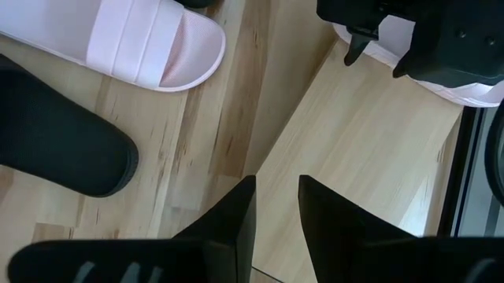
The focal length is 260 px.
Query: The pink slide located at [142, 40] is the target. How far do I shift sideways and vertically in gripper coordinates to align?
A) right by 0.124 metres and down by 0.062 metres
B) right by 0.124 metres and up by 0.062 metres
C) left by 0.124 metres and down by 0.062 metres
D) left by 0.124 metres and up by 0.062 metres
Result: D) left by 0.124 metres and up by 0.062 metres
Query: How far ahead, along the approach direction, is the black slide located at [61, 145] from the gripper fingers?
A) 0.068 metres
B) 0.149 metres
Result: B) 0.149 metres
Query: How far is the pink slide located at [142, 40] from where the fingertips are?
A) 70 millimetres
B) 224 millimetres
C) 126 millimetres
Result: B) 224 millimetres
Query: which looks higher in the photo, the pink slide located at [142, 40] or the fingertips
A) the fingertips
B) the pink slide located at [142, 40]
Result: B) the pink slide located at [142, 40]
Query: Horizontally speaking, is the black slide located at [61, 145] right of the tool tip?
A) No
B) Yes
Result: A) No
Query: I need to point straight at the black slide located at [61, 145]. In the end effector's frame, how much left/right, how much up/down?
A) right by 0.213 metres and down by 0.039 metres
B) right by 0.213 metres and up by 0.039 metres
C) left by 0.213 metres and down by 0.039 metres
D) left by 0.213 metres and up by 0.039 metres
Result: C) left by 0.213 metres and down by 0.039 metres
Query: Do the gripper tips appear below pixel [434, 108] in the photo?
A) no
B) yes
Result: B) yes
